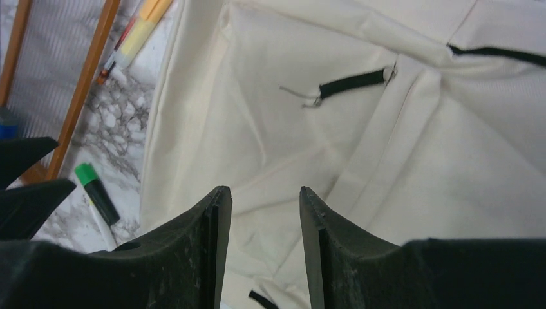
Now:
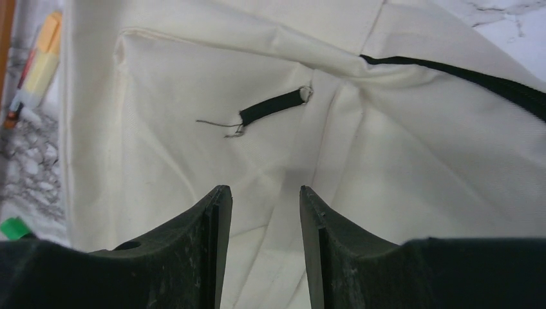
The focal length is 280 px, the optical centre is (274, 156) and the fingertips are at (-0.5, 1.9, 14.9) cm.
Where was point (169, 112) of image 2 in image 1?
[258, 76]
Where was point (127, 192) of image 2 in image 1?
[204, 143]
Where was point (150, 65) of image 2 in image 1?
[250, 31]
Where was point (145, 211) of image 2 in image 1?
[218, 164]
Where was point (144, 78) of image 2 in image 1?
[242, 42]
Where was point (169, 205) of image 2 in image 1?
[240, 161]
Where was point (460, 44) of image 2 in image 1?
out of view
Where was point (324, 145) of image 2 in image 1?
[396, 124]
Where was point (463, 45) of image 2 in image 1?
out of view
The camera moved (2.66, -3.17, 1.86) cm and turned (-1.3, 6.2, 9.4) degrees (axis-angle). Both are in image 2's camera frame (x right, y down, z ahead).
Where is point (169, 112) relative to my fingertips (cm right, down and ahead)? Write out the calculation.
In image 1: (258, 76)
Lens distortion: small
With the camera's turn undone = (258, 76) rotated by (1.3, -6.2, -9.4) degrees = (213, 74)
Parallax in x = 213 - 169 = 44 px
Pixels from centre = 213 - 274 = -61 px
Depth = (focal length * move right - pixels from centre * move ahead) / parallax = (280 * 2.66 - (-61) * 1.86) / 44 = (744.8 - (-113.46)) / 44 = 858.26 / 44 = 19.5 cm
Right of the camera = (x - centre x) * depth / focal length = (169 - 274) * 19.5 / 280 = -7.3 cm
Down from the camera = (y - centre y) * depth / focal length = (112 - 156) * 19.5 / 280 = -3.1 cm
Offset = (right, down, depth) - fingertips = (-7.3, -3.1, 19.5) - (-0.5, 1.9, 14.9) = (-6.8, -5.0, 4.6) cm
Is that point where the fingertips would close? no
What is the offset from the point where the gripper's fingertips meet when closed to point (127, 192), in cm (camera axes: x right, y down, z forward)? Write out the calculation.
In image 1: (204, 143)
Lens distortion: small
With the camera's turn undone = (204, 143) rotated by (1.3, -6.2, -9.4) degrees = (169, 151)
Parallax in x = 169 - 127 = 42 px
Pixels from centre = 169 - 274 = -105 px
Depth = (focal length * move right - pixels from centre * move ahead) / parallax = (280 * 2.66 - (-105) * 1.86) / 42 = (744.8 - (-195.3)) / 42 = 940.1 / 42 = 22.4 cm
Right of the camera = (x - centre x) * depth / focal length = (127 - 274) * 22.4 / 280 = -11.8 cm
Down from the camera = (y - centre y) * depth / focal length = (192 - 156) * 22.4 / 280 = 2.9 cm
Offset = (right, down, depth) - fingertips = (-11.8, 2.9, 22.4) - (-0.5, 1.9, 14.9) = (-11.3, 1.0, 7.5) cm
Is that point where the fingertips would close? no
